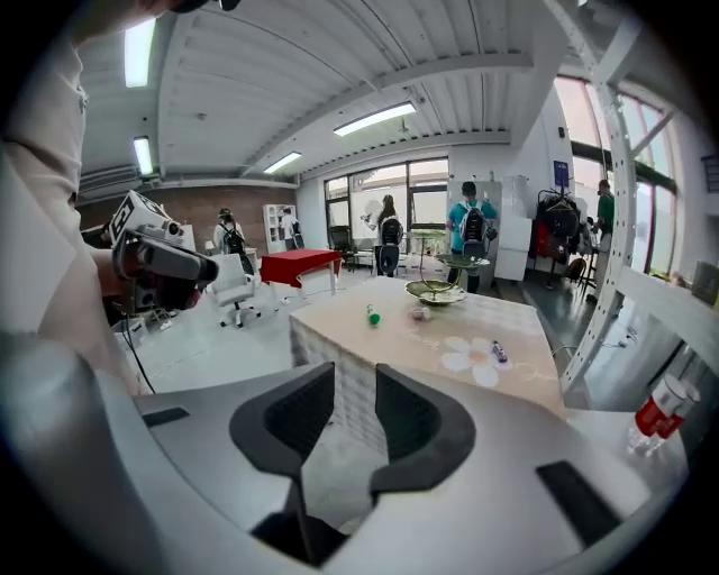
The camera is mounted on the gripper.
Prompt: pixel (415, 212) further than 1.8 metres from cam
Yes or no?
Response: yes

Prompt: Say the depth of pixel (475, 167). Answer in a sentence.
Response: The camera sees pixel (475, 167) at a depth of 2.37 metres.

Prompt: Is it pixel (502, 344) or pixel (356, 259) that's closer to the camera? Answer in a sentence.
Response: Comparing pixel (502, 344) with pixel (356, 259), the nearer to the camera is pixel (502, 344).

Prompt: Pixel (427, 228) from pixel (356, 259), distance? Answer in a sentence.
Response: As the crow flies, pixel (427, 228) to pixel (356, 259) is 1.92 metres.

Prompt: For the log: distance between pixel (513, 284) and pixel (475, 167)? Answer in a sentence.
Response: A string stretched from pixel (513, 284) to pixel (475, 167) would measure 2.19 metres.

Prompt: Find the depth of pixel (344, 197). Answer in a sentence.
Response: The image puts pixel (344, 197) at a depth of 4.57 metres.

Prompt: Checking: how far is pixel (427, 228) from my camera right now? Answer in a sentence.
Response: The distance from the camera to pixel (427, 228) is 3.62 metres.

